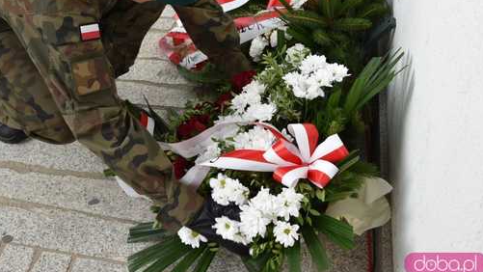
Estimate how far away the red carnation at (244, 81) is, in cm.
217.4
